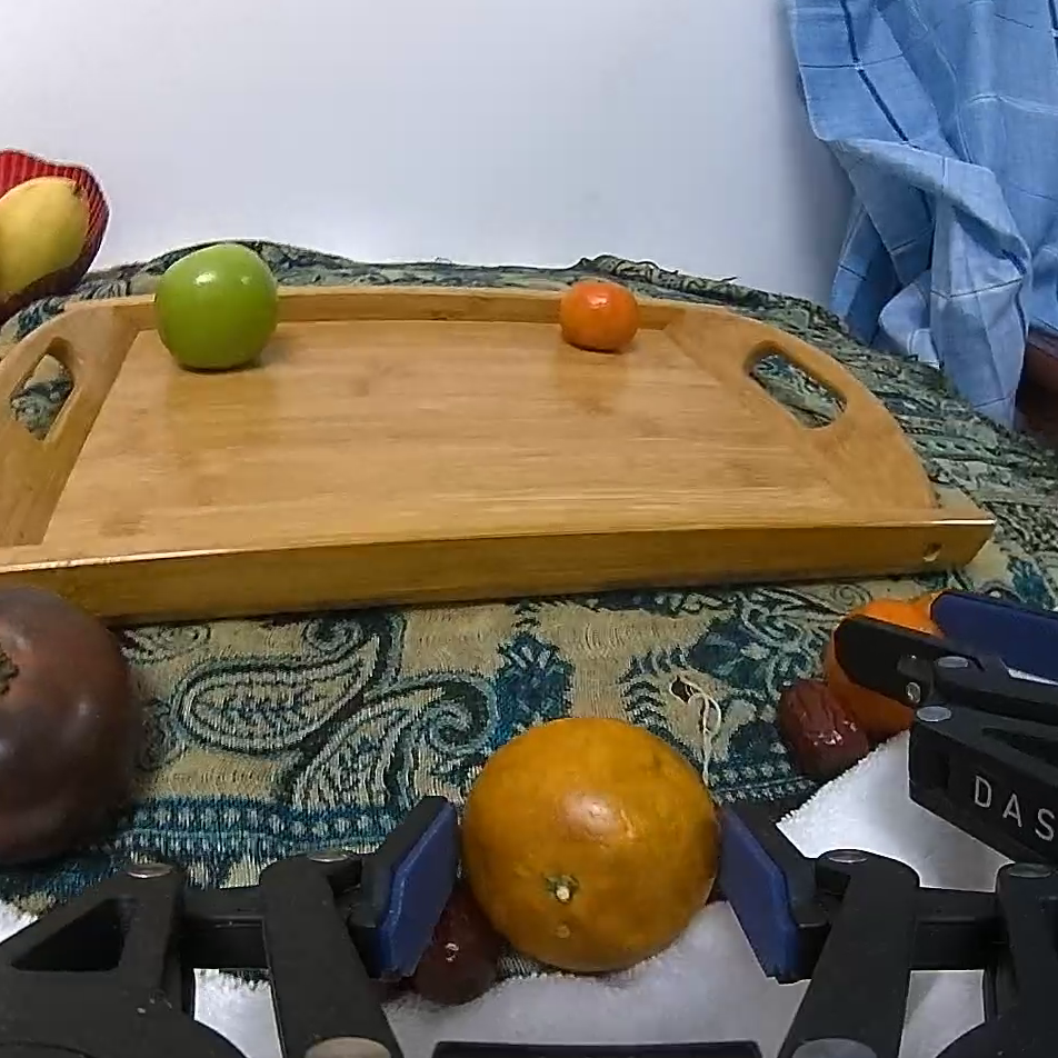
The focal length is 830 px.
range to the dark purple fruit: 14.0cm
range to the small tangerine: 40.9cm
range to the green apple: 31.7cm
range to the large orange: 13.3cm
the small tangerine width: 4.3cm
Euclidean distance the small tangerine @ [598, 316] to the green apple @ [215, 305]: 19.2cm
